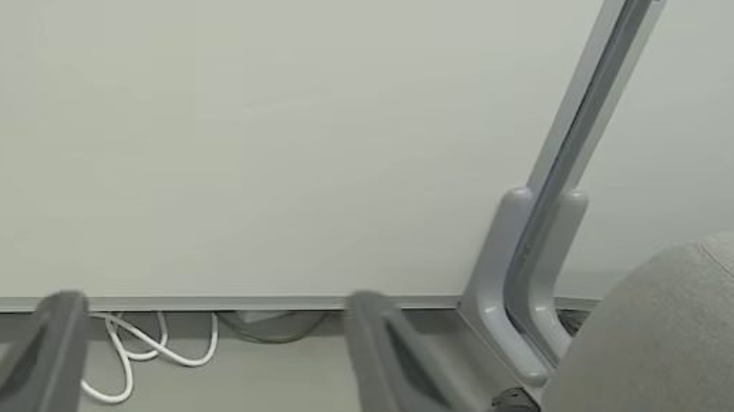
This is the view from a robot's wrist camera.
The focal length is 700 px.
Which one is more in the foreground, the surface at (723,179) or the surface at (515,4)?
the surface at (515,4)
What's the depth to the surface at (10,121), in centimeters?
~60.8 cm
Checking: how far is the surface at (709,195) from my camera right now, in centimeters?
~99.3 cm
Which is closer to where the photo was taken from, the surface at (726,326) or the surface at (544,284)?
the surface at (726,326)
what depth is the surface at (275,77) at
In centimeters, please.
~68.7 cm
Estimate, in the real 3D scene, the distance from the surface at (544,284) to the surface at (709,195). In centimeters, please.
~24.4 cm
